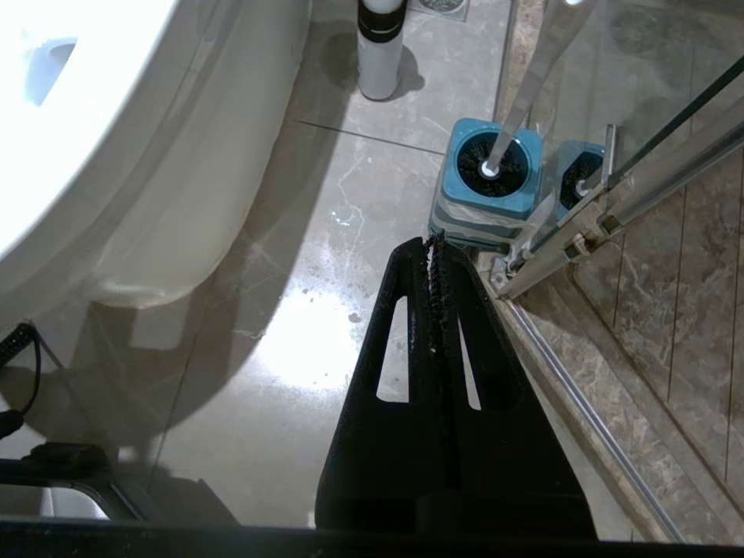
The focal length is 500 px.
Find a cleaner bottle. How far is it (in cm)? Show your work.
Location: (373, 59)
Edges: (357, 50), (401, 50)
Span in pixels = 401 - 357 = 44 px
Real span ≈ 5.5 cm
Distance = focal length × real span / span in pixels = 500 × 5.5 / 44 = 62.5 cm
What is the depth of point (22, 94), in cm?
47.7
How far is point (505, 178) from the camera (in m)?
0.524
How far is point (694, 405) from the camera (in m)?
0.587
